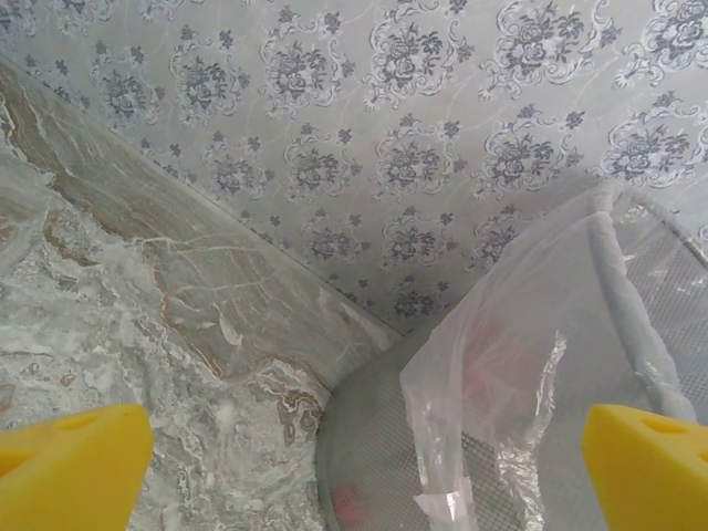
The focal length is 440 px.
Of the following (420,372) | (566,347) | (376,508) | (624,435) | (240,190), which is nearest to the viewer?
(624,435)

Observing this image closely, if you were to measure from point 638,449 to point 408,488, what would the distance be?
228 mm

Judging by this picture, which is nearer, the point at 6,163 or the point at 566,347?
the point at 566,347

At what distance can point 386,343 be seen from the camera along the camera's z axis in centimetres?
47.7

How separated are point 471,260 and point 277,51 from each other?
250mm

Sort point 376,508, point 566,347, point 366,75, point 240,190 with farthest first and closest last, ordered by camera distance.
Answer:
point 240,190
point 366,75
point 376,508
point 566,347

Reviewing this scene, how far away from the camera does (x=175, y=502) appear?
0.29 m

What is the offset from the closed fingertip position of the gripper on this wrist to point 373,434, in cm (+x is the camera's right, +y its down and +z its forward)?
(0.9, 8.9, 22.8)

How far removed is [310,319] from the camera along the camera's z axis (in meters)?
0.43

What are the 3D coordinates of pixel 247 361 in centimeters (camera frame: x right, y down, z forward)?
(-9.6, 8.1, 37.0)

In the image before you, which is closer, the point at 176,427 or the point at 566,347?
the point at 566,347

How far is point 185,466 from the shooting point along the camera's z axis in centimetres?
30.4

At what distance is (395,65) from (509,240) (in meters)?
0.18

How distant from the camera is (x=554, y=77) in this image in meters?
0.29

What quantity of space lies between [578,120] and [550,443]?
0.23 meters

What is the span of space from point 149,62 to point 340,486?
0.38 m

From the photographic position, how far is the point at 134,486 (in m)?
0.09

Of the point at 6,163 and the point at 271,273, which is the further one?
the point at 271,273

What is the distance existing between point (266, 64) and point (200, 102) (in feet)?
0.25

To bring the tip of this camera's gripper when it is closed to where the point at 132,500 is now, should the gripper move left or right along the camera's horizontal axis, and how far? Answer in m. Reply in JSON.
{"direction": "left", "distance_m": 0.048}

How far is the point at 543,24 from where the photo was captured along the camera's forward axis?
0.28 m

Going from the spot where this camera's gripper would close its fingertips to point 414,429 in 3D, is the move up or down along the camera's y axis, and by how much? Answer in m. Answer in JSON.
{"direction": "down", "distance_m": 0.055}

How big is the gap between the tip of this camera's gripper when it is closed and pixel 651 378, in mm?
129

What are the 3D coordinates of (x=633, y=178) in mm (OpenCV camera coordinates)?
(208, -66, 326)

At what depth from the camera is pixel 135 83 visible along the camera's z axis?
37.7 centimetres

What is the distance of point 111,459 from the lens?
81 millimetres

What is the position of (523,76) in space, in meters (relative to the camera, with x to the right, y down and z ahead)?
(0.114, -0.131, 0.298)
